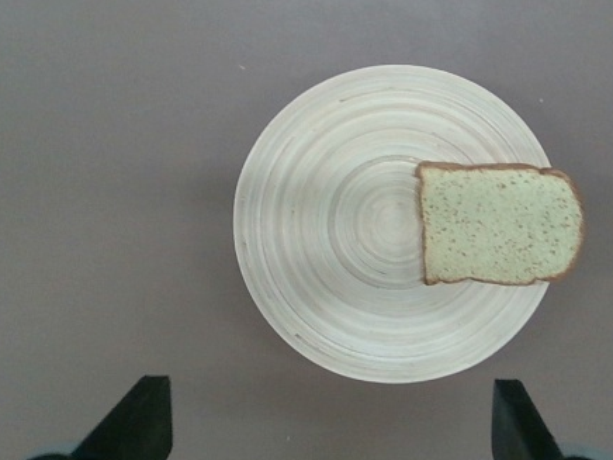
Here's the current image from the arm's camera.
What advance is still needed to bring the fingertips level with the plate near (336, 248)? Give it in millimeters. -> Approx. 365 mm.
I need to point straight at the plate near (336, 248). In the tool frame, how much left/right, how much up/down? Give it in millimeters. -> 21 mm to the left; 33 mm down.
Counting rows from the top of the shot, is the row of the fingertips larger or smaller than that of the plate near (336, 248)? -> Larger.
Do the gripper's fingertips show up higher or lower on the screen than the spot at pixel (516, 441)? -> Higher.
